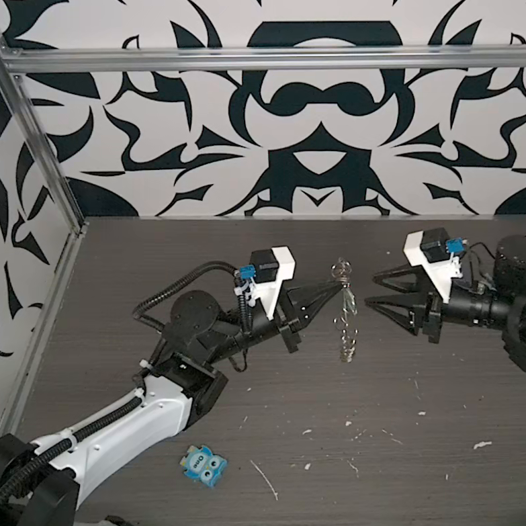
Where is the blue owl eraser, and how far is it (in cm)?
(201, 463), 85.0 cm
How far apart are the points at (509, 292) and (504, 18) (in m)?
0.60
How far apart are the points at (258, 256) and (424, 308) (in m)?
0.21
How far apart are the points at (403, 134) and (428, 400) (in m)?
0.56
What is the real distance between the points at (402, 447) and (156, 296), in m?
0.57
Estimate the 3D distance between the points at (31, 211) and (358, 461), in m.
0.84
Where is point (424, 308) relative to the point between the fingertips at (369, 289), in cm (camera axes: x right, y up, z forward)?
5.7, -1.9, -7.3
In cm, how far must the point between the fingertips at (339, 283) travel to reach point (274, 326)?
10.7
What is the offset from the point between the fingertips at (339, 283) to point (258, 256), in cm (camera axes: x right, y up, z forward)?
-10.2, 3.3, -8.4
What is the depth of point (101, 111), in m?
1.05
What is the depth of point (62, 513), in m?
0.43
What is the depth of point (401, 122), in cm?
107.6
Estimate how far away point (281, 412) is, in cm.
92.7
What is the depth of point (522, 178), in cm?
118.7
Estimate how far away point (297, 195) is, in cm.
121.9
